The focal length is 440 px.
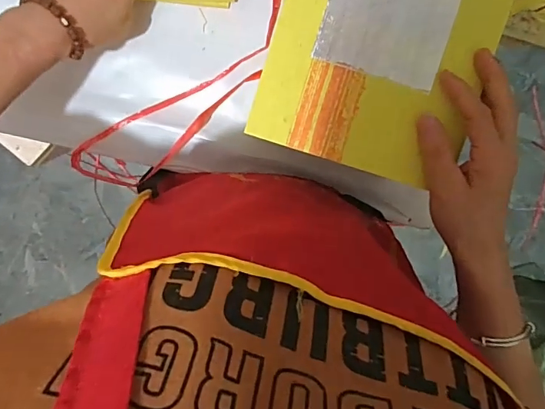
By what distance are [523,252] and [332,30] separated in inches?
59.82

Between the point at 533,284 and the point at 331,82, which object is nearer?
the point at 331,82

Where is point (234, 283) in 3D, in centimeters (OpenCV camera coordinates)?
(-1.7, 3.4, 20.4)

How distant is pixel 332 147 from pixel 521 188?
138.8 cm

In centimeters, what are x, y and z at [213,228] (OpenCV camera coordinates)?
(-3.3, 1.2, 25.2)

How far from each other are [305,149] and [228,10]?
196mm

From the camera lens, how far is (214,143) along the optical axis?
44.9 centimetres

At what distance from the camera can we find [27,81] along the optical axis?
1.065 ft

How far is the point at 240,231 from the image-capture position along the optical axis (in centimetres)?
25.3

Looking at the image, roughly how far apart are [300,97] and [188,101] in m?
0.17

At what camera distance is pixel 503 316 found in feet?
1.07

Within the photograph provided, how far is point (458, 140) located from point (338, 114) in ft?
0.30

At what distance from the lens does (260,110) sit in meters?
0.32

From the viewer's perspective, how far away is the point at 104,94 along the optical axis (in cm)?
43.2

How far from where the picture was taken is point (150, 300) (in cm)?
19.2

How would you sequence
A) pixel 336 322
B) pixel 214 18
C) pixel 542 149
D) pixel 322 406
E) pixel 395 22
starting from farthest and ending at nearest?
pixel 542 149, pixel 214 18, pixel 395 22, pixel 336 322, pixel 322 406

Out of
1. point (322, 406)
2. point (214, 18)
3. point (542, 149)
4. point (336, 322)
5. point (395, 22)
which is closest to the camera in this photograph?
point (322, 406)

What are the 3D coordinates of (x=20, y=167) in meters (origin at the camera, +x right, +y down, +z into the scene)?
(-0.775, -0.119, 1.362)

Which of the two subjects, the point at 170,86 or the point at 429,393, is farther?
the point at 170,86

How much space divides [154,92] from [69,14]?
0.12m

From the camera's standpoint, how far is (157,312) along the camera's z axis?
0.19 metres

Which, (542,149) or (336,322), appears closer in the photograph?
(336,322)

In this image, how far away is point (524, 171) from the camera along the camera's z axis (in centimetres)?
144.5
